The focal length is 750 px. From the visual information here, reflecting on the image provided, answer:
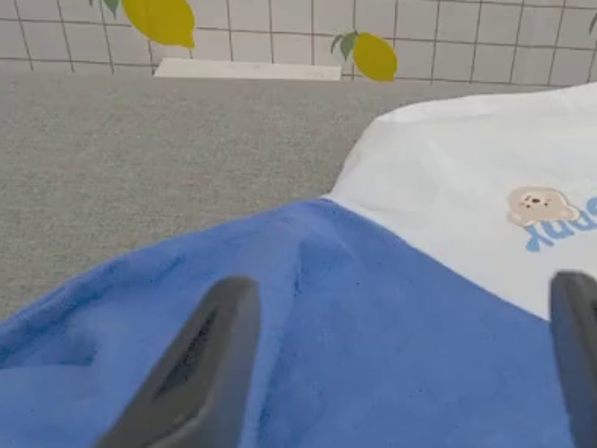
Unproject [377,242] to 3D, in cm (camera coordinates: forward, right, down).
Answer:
(25.6, 2.8, 0.6)

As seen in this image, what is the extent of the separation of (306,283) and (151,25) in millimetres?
732

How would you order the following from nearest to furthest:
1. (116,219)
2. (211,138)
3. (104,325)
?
(104,325) < (116,219) < (211,138)

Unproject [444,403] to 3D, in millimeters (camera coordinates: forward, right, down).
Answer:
(203, 41, 50)

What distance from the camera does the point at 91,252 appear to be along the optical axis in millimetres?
270

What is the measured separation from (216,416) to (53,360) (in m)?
0.14

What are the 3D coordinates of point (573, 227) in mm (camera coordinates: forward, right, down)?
(264, 101, 1)

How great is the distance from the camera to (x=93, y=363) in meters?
0.20

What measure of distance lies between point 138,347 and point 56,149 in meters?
0.16

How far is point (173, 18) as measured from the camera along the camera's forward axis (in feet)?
2.94

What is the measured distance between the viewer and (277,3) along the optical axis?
0.87 meters

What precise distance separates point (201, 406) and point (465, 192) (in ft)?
0.69

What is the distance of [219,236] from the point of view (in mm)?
256

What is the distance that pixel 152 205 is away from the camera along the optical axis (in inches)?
11.58

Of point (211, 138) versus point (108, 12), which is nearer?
point (211, 138)

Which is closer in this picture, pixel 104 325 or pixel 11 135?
pixel 104 325

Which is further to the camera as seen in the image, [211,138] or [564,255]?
[211,138]

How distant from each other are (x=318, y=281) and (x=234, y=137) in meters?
0.12

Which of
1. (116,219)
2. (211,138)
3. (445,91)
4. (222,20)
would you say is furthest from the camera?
(222,20)

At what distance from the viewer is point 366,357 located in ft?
0.72

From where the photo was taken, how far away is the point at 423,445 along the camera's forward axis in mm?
191

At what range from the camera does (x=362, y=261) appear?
0.25m

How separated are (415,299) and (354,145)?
11.5 cm
